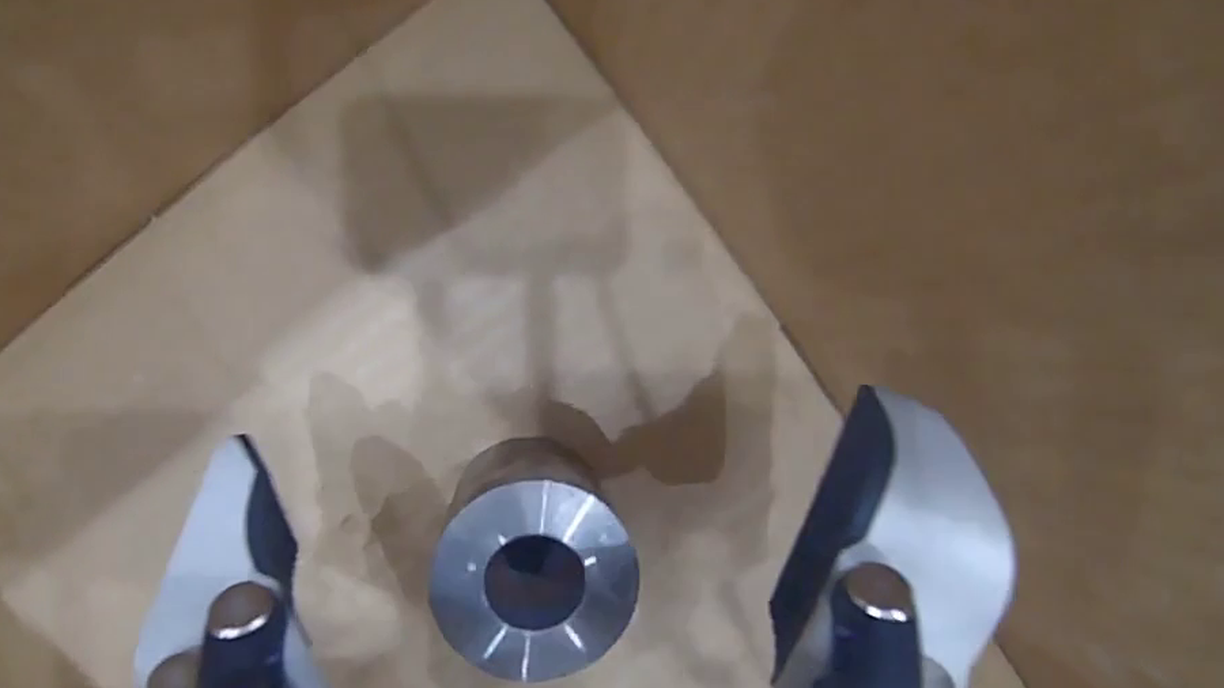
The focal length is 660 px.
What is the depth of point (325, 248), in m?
0.158
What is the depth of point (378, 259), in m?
0.159
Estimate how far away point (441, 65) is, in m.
0.154
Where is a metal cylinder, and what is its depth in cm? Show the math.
Pixel: (532, 564)
Endpoints: (437, 620), (612, 510)
Size in the image = √((612 - 437)² + (620 - 510)²) = 207 px
True size ≈ 3.7 cm
Depth = focal length · true size / size in the image = 660 · 3.7 / 207 = 11.8 cm
